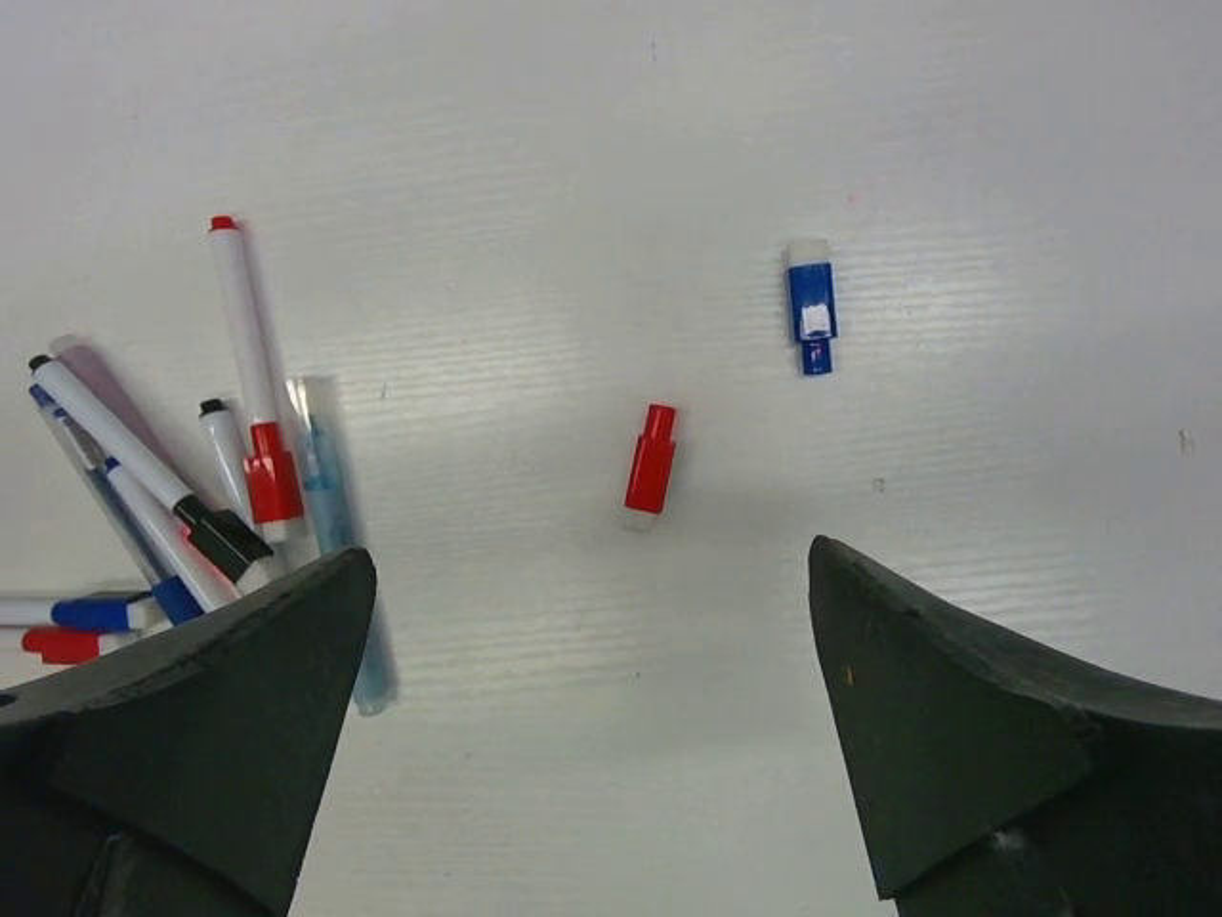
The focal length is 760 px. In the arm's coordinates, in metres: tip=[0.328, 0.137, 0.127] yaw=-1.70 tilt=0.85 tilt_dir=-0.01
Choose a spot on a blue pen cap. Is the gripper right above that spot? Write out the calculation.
Blue pen cap: at (808, 258)
Spot straight below the gripper: (639, 513)
Gap right in the image ≈ 0.054 m
Gap up in the image ≈ 0.081 m
Image right, in the arm's axes = (cos(yaw), sin(yaw)) = (cos(-1.70), sin(-1.70)) = (-0.129, -0.992)
Image up, in the arm's axes = (-sin(yaw), cos(yaw)) = (0.992, -0.129)
Move = gap right × image right + gap up × image up = 0.054 × (-0.129, -0.992) + 0.081 × (0.992, -0.129) = (0.073, -0.064) m
New position = tip + move = (0.328, 0.137) + (0.073, -0.064) = (0.401, 0.073) m
Length of the move = √(0.073² + (-0.064)²) = 0.097 m
Lined up (within 0.02 m)? 0.097 ≥ 0.02, so no
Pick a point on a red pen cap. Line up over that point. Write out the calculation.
Red pen cap: at (655, 447)
Spot straight below the gripper: (639, 513)
Gap right in the image ≈ 0.006 m
Gap up in the image ≈ 0.022 m
Image right, in the arm's axes = (cos(yaw), sin(yaw)) = (cos(-1.70), sin(-1.70)) = (-0.129, -0.992)
Image up, in the arm's axes = (-sin(yaw), cos(yaw)) = (0.992, -0.129)
Move = gap right × image right + gap up × image up = 0.006 × (-0.129, -0.992) + 0.022 × (0.992, -0.129) = (0.021, -0.009) m
New position = tip + move = (0.328, 0.137) + (0.021, -0.009) = (0.349, 0.128) m
Length of the move = √(0.021² + (-0.009)²) = 0.023 m
Lined up to begin with (within 0.02 m)? 0.023 ≥ 0.02, so no
